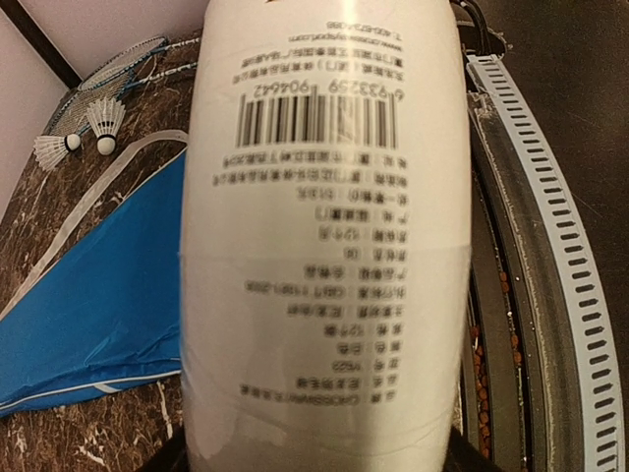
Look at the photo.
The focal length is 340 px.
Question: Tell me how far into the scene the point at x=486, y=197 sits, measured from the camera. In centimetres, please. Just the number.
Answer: 24.9

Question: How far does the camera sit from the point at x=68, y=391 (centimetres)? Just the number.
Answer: 24.7

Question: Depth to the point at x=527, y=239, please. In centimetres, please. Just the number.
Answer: 22.1

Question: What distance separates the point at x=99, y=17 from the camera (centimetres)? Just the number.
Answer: 54.0

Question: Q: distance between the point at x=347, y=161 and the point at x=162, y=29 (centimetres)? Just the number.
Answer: 78.0

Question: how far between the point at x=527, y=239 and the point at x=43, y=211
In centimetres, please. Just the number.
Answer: 60.8

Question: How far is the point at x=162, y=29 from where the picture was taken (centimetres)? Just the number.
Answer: 59.7

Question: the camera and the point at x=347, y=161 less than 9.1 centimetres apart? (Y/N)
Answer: Y

